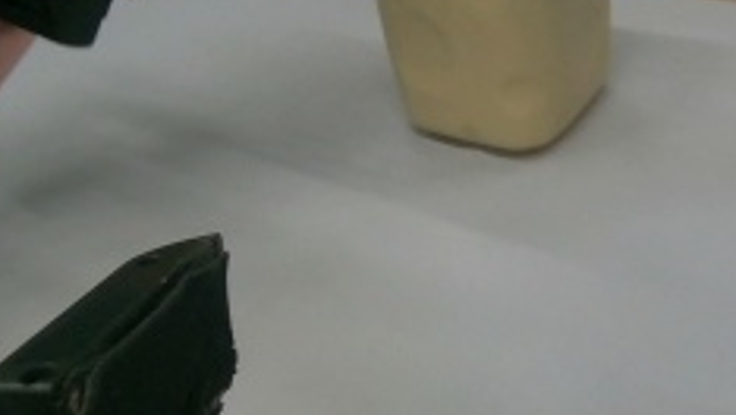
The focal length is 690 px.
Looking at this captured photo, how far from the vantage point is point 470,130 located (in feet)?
0.998

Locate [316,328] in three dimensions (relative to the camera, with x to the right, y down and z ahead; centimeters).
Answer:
(-1.8, 4.4, 25.2)

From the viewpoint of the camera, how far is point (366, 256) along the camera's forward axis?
0.277m

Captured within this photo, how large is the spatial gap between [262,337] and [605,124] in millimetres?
179

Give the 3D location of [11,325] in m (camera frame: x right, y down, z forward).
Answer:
(-0.145, 0.049, 0.296)

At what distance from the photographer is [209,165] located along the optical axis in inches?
14.15

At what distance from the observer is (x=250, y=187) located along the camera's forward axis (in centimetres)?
33.5

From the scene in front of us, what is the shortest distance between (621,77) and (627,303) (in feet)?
0.502

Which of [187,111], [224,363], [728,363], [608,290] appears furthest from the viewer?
[187,111]

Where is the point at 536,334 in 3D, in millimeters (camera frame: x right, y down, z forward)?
(57, 43, 225)

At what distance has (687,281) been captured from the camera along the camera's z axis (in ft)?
0.738

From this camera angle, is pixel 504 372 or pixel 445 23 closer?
pixel 504 372

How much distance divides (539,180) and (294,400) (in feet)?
0.446

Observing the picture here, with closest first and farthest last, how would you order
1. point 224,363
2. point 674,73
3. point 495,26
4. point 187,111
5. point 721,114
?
1. point 224,363
2. point 495,26
3. point 721,114
4. point 674,73
5. point 187,111

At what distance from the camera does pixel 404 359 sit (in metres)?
0.231

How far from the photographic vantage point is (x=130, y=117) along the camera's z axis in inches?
16.63

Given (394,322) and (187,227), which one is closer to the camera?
(394,322)

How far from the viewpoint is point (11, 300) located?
310 mm

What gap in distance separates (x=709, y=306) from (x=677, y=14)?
0.220 m

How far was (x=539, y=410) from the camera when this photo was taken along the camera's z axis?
0.663 feet

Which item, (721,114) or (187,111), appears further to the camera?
(187,111)

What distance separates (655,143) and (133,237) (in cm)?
23.8

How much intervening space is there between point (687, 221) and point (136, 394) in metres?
0.227
